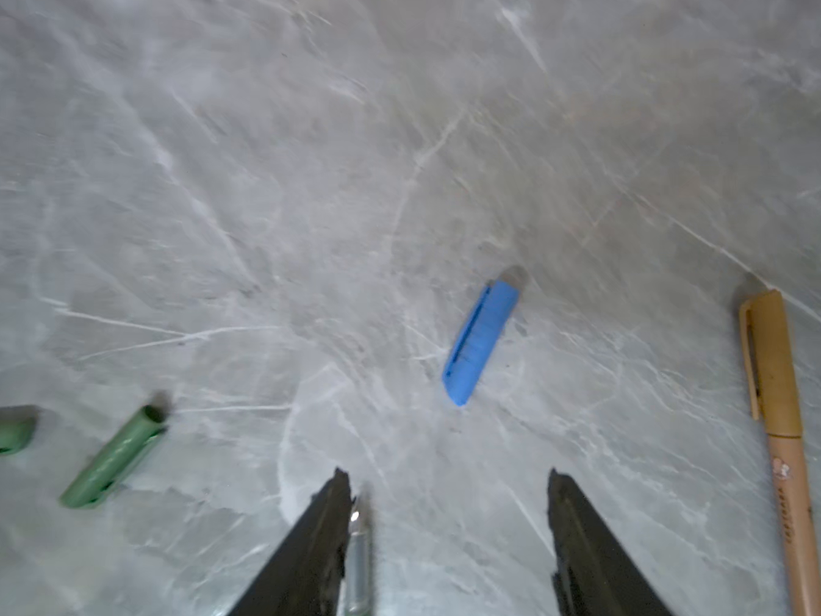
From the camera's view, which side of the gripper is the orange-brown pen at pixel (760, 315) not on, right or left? left
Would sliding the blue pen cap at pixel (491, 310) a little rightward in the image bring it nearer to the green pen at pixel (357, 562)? no
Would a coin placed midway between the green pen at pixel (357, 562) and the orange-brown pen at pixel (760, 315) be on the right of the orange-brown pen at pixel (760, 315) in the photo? no
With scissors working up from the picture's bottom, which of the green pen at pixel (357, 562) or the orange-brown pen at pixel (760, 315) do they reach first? the green pen
